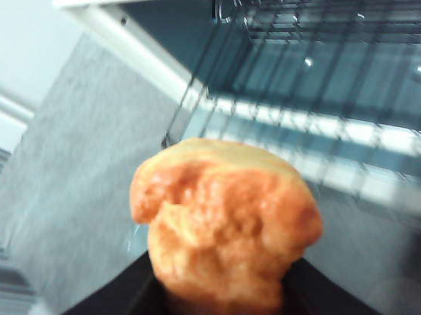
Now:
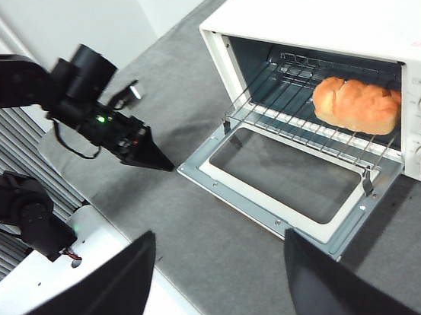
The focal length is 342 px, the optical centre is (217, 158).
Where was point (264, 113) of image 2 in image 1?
[233, 113]
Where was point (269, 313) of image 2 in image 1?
out of view
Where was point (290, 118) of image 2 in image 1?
[278, 112]
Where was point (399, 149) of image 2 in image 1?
out of view
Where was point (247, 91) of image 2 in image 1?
[195, 81]
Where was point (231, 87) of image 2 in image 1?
[167, 82]
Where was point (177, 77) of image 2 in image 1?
[117, 73]
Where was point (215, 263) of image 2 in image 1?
out of view
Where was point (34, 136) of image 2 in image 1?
hidden
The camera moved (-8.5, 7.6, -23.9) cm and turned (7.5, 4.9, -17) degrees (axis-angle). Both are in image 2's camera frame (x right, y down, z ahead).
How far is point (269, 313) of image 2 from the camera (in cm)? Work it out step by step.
Same point in image 1: out of view, so can't triangulate
Depth by eye ~ 41.0 cm
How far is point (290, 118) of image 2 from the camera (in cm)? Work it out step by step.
Same point in image 1: (278, 112)
Lens distortion: small
Corrected for the turn = (278, 112) rotated by (-7.5, -4.9, 17) degrees = (252, 172)
Parallax in y = 172 - 118 = 54 px
Pixels from centre = 172 - 158 = 14 px
Depth = (focal length * move down - pixels from centre * move ahead) / parallax = (342 * 7.6 - 14 * (-23.9)) / 54 = (2599.2 - (-334.6)) / 54 = 2933.8 / 54 = 54.3 cm
